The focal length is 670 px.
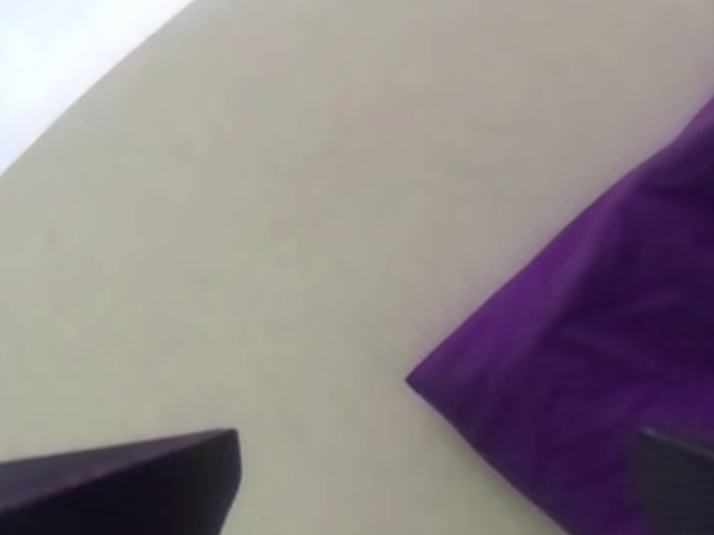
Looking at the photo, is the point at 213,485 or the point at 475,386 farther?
the point at 475,386

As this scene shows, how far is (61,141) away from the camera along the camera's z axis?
0.360m

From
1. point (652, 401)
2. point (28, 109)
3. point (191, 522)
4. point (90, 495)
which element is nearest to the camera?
point (90, 495)

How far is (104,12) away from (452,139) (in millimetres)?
324

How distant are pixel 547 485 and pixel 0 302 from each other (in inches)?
11.48

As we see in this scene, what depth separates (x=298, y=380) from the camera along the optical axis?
29.0cm

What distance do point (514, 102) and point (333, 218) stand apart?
4.13 inches

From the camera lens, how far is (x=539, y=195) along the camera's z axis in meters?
0.297

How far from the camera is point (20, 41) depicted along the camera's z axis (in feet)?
1.447

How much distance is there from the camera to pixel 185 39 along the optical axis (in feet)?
1.201

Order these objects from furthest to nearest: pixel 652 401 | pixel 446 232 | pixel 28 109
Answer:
pixel 28 109, pixel 446 232, pixel 652 401

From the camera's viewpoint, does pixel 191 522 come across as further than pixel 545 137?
No

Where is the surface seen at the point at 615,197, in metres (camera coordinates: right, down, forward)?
(0.094, -0.026, 0.232)

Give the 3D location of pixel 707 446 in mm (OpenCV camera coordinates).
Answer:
(48, 25, 82)

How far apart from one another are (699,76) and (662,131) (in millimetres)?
43

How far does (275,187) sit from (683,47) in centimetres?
22.4

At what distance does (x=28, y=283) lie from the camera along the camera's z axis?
13.11 inches

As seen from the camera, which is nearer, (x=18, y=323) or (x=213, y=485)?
(x=213, y=485)

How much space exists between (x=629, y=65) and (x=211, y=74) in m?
0.222

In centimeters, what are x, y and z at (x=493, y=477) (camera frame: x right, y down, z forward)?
(5.5, 8.6, 26.1)

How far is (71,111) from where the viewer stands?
367 millimetres

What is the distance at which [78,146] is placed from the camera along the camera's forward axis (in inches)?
14.01

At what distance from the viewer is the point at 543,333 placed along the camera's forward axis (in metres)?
0.228
